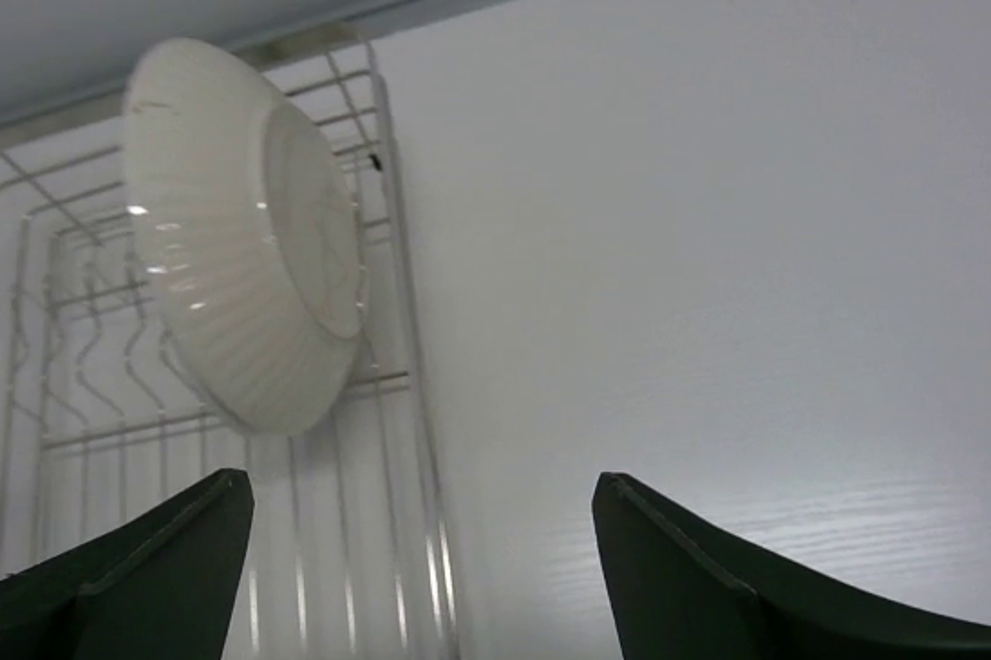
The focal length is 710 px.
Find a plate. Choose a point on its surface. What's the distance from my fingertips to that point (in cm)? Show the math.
Where the fingertips would meet: pixel (415, 488), depth ≈ 14.9 cm
Plate: pixel (241, 205), depth ≈ 31.0 cm
Ahead = object depth - fingertip depth = 31.0 - 14.9 = 16.1 cm
Right of the fingertips ≈ -7.9 cm
Down from the fingertips ≈ -10.0 cm
Distance = √(ahead² + right² + down²) = √(16.1² + (-7.9)² + (-10.0)²) = 20.5 cm
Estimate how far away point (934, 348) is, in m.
0.38
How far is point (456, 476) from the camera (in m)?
0.43
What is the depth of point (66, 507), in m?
0.49
